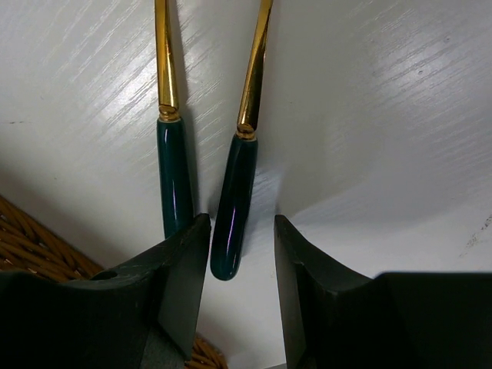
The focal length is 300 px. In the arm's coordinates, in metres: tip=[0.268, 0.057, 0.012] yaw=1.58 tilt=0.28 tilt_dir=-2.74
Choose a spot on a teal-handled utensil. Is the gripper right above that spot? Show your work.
Teal-handled utensil: pixel (234, 203)
Spot straight below the gripper: (240, 221)
Gap right in the image ≈ -0.001 m
Gap up in the image ≈ 0.018 m
Image right, in the arm's axes = (cos(yaw), sin(yaw)) = (cos(1.58), sin(1.58)) = (-0.009, 1.000)
Image up, in the arm's axes = (-sin(yaw), cos(yaw)) = (-1.000, -0.009)
Move = gap right × image right + gap up × image up = -0.001 × (-0.009, 1.000) + 0.018 × (-1.000, -0.009) = (-0.018, -0.001) m
New position = tip + move = (0.268, 0.057) + (-0.018, -0.001) = (0.250, 0.056) m
Distance to move = √((-0.018)² + (-0.001)²) = 0.018 m
Lined up (within 0.02 m)? 0.018 < 0.02, so yes
